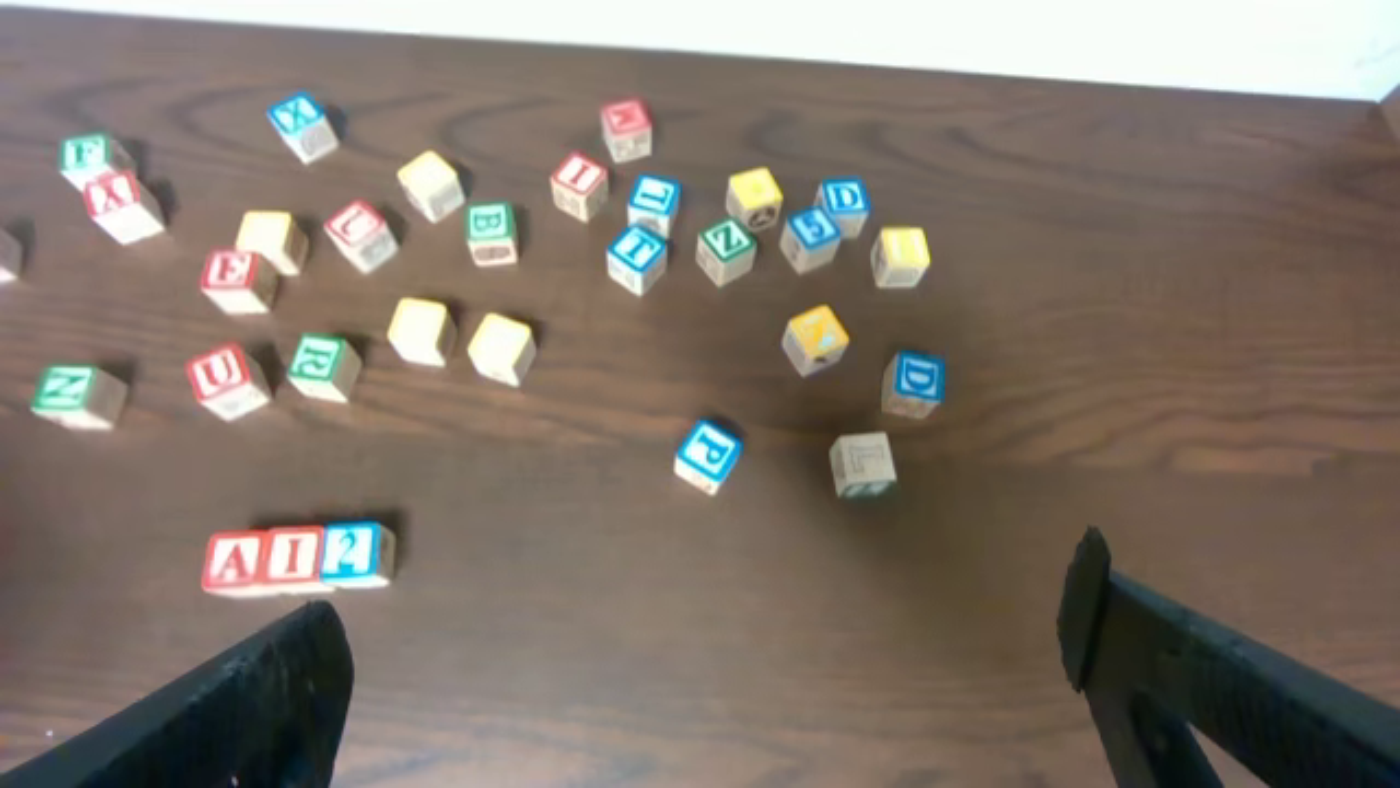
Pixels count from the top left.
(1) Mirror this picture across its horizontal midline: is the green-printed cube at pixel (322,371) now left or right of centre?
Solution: Left
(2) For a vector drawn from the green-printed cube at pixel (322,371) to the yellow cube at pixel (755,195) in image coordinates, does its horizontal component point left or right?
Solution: Right
